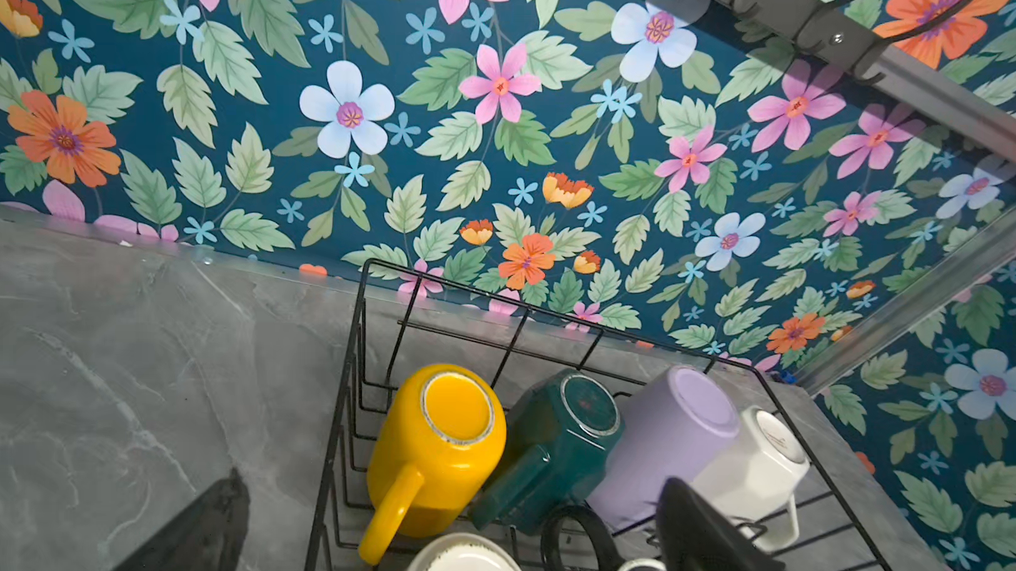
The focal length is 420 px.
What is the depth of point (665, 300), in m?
0.610
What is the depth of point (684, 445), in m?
0.312
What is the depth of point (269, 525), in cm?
30.2
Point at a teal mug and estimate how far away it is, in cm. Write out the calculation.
Location: (561, 422)
Edge pixels: (520, 531), (584, 375)
Apparent size = √((584 − 520)² + (531 − 375)²) = 169 px
Physical size ≈ 12.3 cm
Distance = focal length × physical size ÷ apparent size = 420 × 12.3 ÷ 169 = 30.6 cm
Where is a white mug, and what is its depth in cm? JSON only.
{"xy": [749, 480], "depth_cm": 34.3}
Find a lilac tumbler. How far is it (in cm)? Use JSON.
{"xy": [678, 417], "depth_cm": 31.1}
